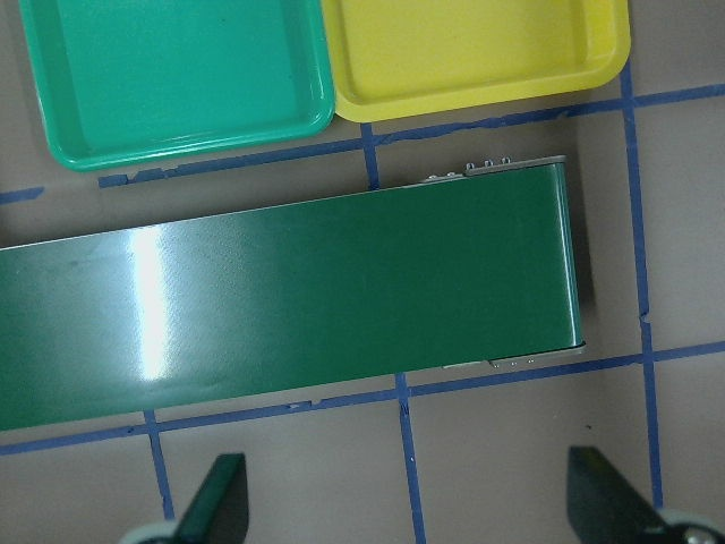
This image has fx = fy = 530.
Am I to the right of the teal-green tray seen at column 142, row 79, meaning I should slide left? Yes
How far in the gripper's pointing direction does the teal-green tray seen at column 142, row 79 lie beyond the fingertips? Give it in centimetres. The along-axis distance from the fingertips to the teal-green tray seen at column 142, row 79 works out to 33.0 centimetres.
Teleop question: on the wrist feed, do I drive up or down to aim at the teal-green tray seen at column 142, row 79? Going by the hand-eye camera, the hand must shift toward the teal-green tray seen at column 142, row 79 up.
